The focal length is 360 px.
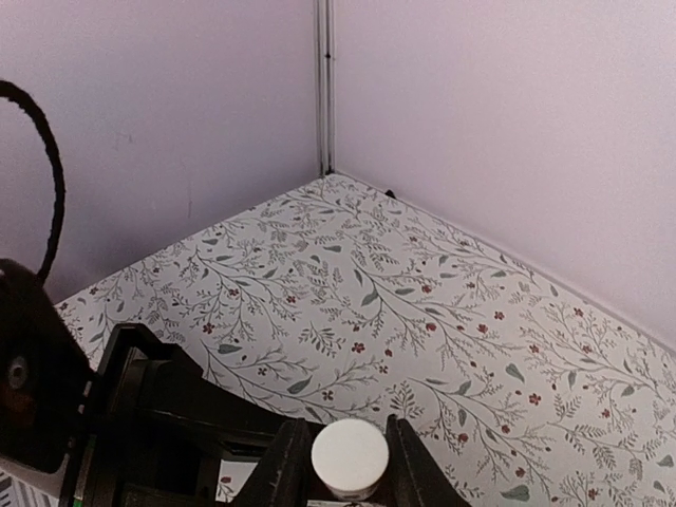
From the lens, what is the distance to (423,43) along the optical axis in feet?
1.82

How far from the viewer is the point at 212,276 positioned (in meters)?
0.56

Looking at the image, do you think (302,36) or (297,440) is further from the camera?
(302,36)

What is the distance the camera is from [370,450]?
66 millimetres

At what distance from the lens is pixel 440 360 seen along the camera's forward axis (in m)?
0.43

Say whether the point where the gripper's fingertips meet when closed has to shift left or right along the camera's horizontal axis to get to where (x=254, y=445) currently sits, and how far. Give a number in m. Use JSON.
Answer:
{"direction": "left", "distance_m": 0.029}

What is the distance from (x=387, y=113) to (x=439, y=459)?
617mm

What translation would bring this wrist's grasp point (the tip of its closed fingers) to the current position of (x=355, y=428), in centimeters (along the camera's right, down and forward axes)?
(0.2, -1.5, -2.4)

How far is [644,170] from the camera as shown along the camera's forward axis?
1.217 ft

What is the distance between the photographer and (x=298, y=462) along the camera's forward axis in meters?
0.08

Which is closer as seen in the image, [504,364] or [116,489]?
[116,489]

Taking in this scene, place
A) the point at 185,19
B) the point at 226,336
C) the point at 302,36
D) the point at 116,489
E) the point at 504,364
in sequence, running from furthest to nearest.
the point at 302,36 → the point at 185,19 → the point at 226,336 → the point at 504,364 → the point at 116,489

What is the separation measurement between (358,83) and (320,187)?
24.2cm

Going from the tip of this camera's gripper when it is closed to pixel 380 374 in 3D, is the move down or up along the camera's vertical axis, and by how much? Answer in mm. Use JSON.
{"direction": "down", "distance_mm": 96}

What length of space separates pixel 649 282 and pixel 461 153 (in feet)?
1.30

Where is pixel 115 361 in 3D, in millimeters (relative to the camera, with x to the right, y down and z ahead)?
(-87, 43, 117)

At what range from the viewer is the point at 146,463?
3.66 inches

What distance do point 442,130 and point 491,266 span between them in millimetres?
259

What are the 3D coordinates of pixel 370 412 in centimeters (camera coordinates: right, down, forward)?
(3.4, 18.0, 37.4)

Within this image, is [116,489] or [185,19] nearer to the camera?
[116,489]

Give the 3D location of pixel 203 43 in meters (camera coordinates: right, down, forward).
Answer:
(-0.246, -0.375, 0.546)

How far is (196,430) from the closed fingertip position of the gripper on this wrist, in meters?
0.05

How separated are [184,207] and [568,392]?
73.1 centimetres

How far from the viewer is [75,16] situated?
367 mm

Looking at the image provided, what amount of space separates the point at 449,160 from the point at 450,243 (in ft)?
0.51

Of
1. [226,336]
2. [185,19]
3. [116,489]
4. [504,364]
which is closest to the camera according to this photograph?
[116,489]

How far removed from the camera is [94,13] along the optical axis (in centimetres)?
38.6
